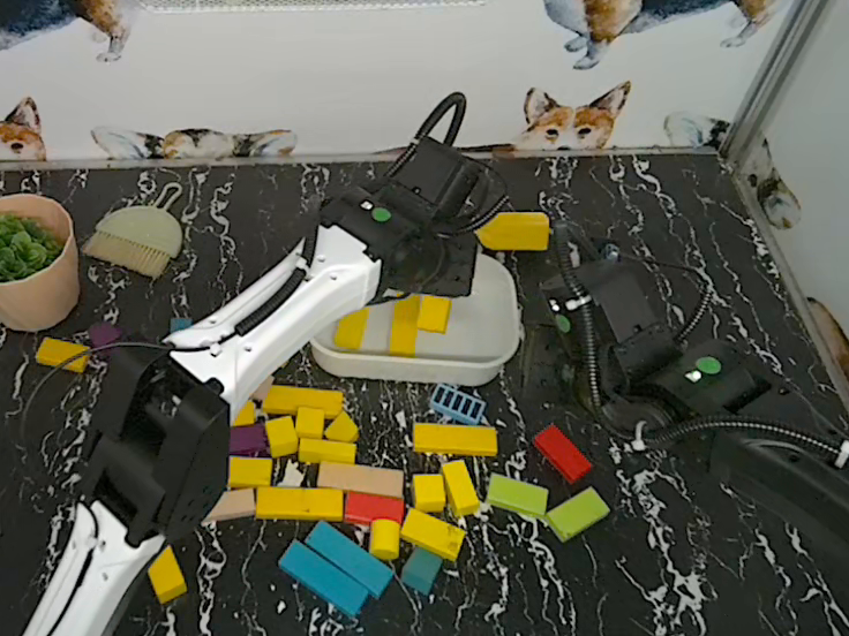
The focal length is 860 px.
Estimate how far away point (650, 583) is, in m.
0.862
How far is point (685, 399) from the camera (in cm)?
56.2
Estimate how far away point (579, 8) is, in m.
1.105
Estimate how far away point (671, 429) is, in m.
0.565
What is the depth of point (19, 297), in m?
0.977
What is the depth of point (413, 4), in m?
0.935
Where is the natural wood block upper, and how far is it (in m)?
(369, 481), 0.923 m
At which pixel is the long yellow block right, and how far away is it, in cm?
(428, 439), 95.4 cm
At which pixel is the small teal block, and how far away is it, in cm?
(421, 569), 87.0 cm
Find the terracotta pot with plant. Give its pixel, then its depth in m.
(19, 257), 0.969 m
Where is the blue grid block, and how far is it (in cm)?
(460, 408), 97.0 cm
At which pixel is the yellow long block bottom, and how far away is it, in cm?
(271, 502), 91.0 cm
